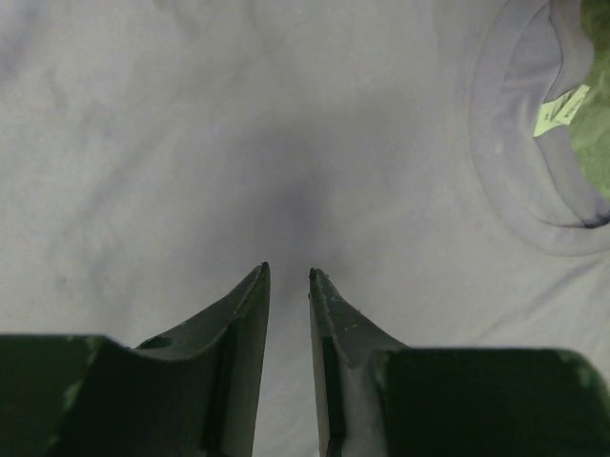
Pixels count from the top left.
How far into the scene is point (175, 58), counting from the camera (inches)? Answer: 6.7
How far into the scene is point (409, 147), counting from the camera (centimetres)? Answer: 21.7
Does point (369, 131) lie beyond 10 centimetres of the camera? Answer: yes
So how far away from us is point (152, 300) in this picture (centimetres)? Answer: 17.7
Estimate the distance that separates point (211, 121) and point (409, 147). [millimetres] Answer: 113
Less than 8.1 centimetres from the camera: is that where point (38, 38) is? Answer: no
